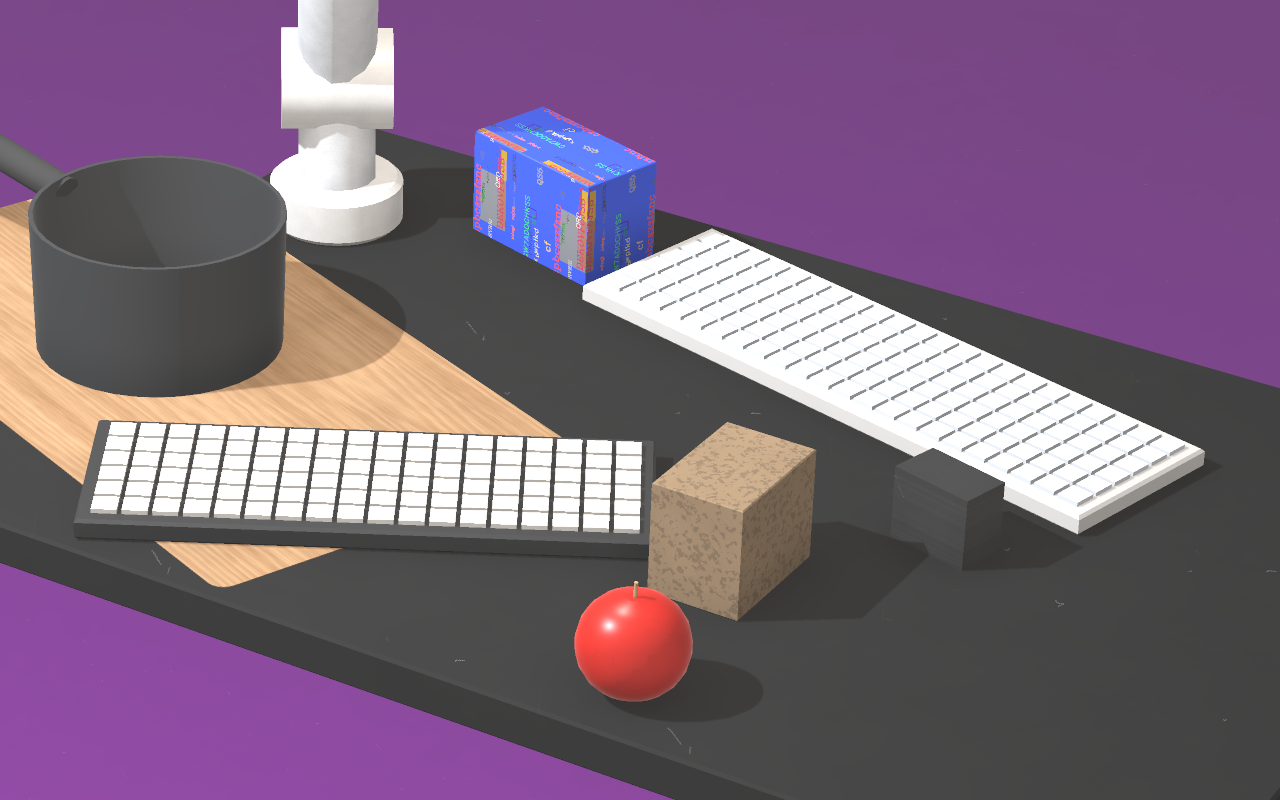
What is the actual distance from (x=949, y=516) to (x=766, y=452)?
0.123 metres

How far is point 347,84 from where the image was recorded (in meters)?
3.058

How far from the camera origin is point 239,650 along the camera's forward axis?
13.650ft

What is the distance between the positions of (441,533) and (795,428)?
0.932 feet

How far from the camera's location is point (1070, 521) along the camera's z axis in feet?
9.149

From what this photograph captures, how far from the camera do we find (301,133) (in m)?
3.099

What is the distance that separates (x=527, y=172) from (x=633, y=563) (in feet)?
1.400

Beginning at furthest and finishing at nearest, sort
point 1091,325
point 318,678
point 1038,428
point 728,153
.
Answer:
point 728,153 → point 1091,325 → point 318,678 → point 1038,428

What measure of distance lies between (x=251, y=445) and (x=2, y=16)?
8.864ft

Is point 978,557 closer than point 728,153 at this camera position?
Yes

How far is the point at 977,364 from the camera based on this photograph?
2950mm

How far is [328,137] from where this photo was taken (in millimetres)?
3084

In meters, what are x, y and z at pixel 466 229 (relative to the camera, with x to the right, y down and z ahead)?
(-0.123, -0.120, 3.137)

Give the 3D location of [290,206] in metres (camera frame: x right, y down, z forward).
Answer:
(-0.244, -0.135, 3.100)

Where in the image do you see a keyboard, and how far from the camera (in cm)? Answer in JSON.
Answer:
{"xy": [368, 489], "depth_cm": 277.9}

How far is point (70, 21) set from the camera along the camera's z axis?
541.3 centimetres

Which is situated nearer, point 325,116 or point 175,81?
point 325,116

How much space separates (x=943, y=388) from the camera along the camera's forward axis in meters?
2.919
